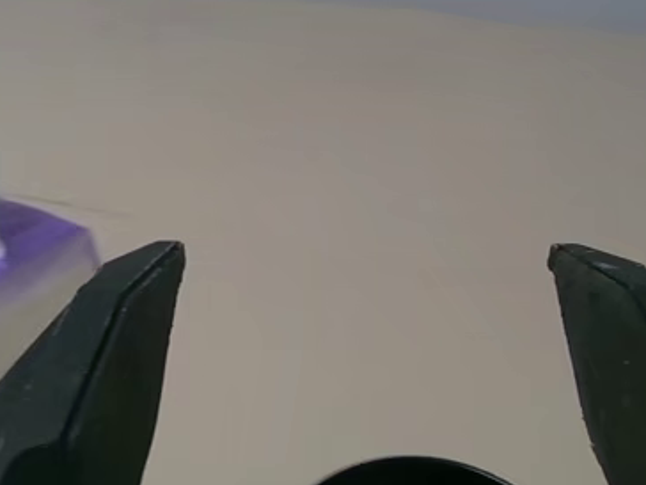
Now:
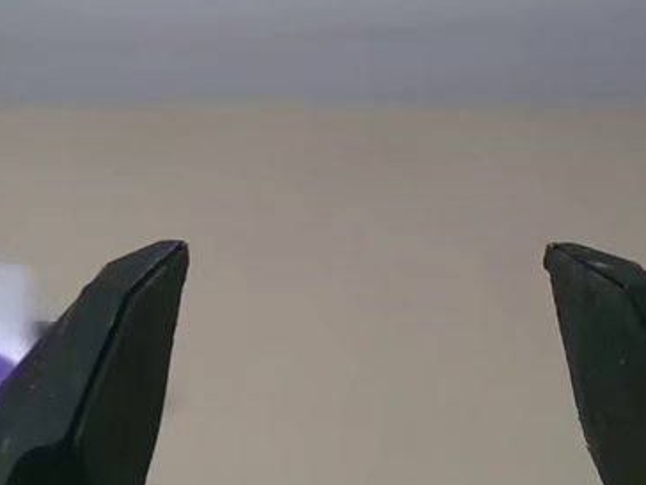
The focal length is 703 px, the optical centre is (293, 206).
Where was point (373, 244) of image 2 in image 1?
[371, 159]
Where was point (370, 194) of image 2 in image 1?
[375, 107]
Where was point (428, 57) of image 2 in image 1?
out of view
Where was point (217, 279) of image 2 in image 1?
[205, 178]
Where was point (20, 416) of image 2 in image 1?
on the gripper
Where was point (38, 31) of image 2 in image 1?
out of view
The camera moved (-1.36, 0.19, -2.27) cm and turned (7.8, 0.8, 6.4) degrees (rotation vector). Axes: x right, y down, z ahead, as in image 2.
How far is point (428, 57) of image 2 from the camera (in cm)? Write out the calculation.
Match in image 1: out of view, so can't triangulate
Estimated depth ≈ 136.9 cm
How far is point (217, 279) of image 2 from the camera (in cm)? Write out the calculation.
Match in image 1: (205, 178)
Lens distortion: small
Without the rotation = (205, 178) rotated by (-7.8, -0.8, -6.4) degrees = (197, 284)
Disparity in x = 197 - 217 = -20 px
Pixels from centre = 197 - 293 = -96 px
Depth = (focal length * move right - pixels from centre * move ahead) / disparity = (703 * (-1.36) - (-96) * (-2.27)) / (-20) = (-956.08 - 217.92) / (-20) = -1174 / (-20) = 58.7 cm
